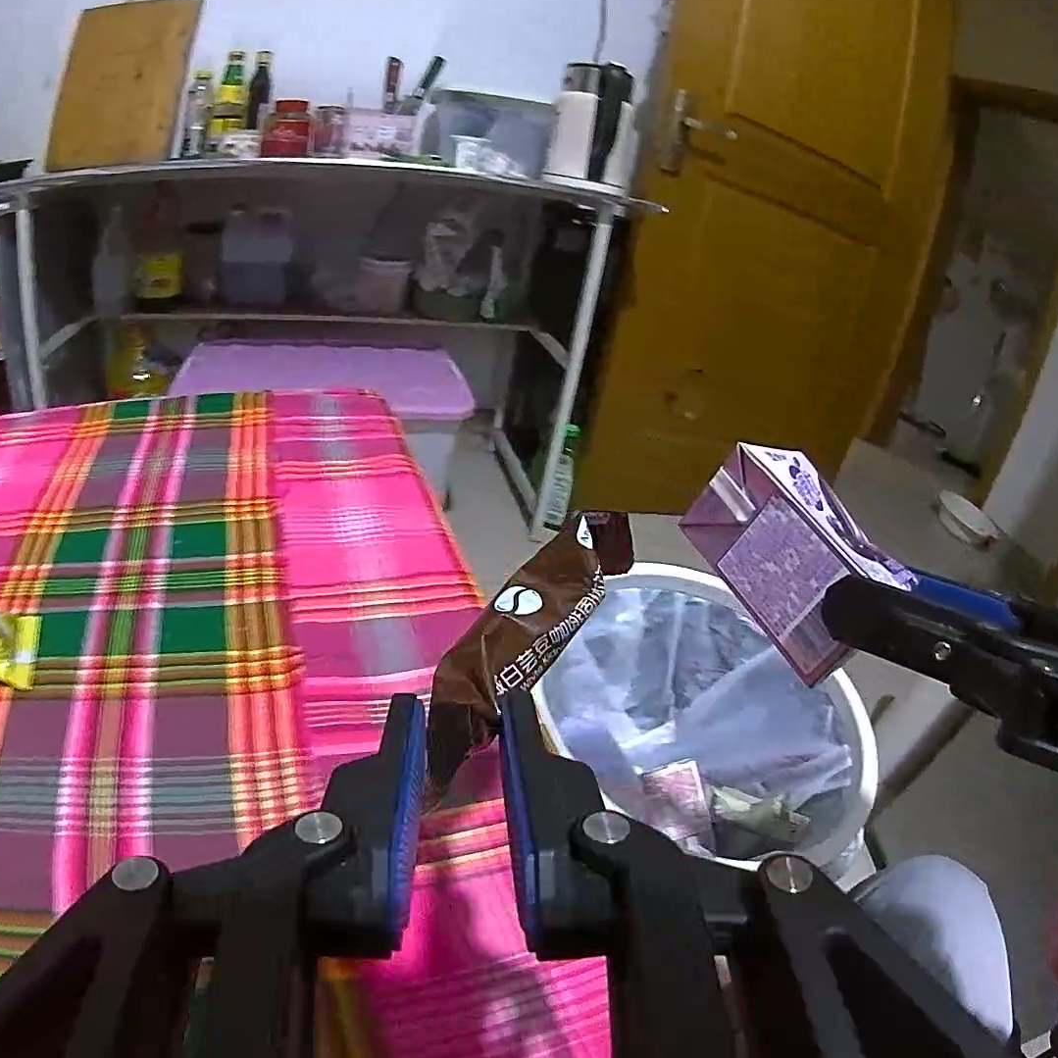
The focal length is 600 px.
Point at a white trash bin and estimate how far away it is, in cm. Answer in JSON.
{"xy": [860, 734], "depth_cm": 31.4}
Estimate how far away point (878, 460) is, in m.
2.227
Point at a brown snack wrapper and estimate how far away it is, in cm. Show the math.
Location: (523, 633)
Edge pixels: (479, 619), (544, 672)
Apparent span = √((544 − 479)² + (672 − 619)²) = 84 px
Physical span ≈ 1.9 cm
Depth = focal length × physical span / apparent span = 600 × 1.9 / 84 = 13.6 cm
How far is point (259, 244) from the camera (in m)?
1.063
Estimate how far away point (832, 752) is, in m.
0.332
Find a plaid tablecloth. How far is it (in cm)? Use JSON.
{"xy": [79, 750], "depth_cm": 20.5}
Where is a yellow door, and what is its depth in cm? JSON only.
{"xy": [785, 192], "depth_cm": 98.6}
